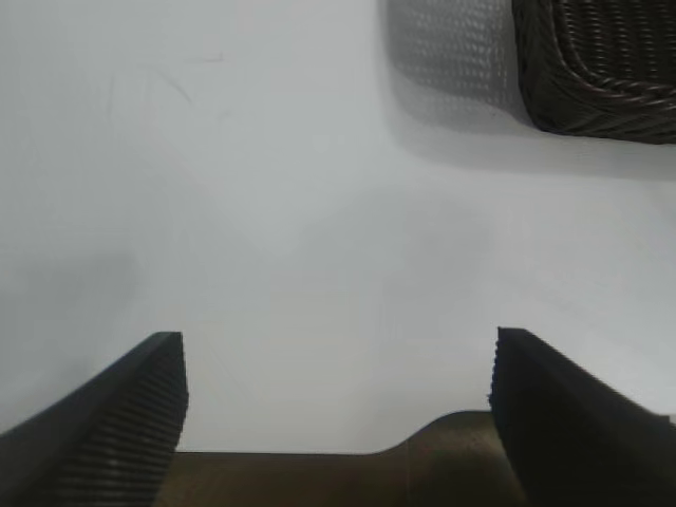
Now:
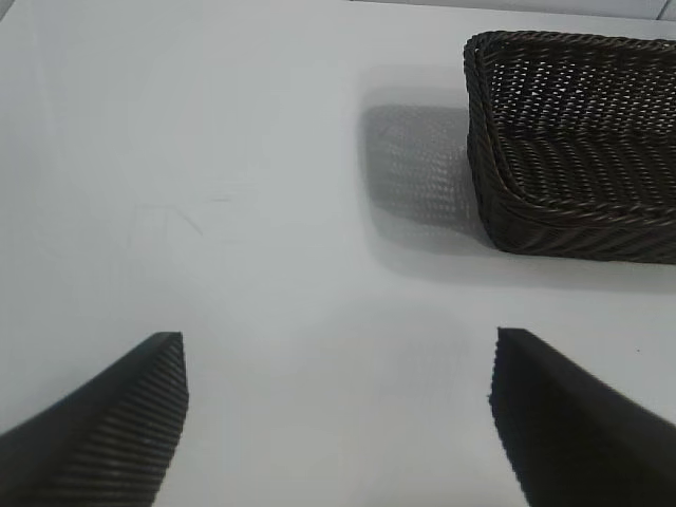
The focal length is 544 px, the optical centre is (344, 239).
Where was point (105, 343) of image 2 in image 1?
[93, 233]
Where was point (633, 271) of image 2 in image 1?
out of view
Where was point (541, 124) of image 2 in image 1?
out of view
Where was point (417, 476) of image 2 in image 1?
[430, 380]
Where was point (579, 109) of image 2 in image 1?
out of view
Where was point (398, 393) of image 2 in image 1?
[414, 294]
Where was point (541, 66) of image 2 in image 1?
out of view
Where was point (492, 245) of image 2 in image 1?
[530, 123]
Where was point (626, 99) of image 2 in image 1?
out of view
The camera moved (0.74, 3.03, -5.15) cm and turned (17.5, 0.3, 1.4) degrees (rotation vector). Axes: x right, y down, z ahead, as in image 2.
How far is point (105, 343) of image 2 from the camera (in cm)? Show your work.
Match in image 1: (93, 233)
Lens distortion: small
With the camera's turn undone = (93, 233) rotated by (-17.5, -0.3, -1.4) degrees = (80, 411)
Disparity in y = 411 − 343 = 68 px
Pixels from centre = 411 − 239 = 172 px
Depth = (focal length × move down − pixels from centre × move ahead) / disparity = (544 × 3.03 − 172 × (-5.15)) / 68 = (1648.32 − (-885.8)) / 68 = 2534.12 / 68 = 37.3 cm
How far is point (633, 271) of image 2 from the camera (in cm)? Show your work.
Match in image 1: out of view, so can't triangulate
Depth by eye ≈ 44.2 cm
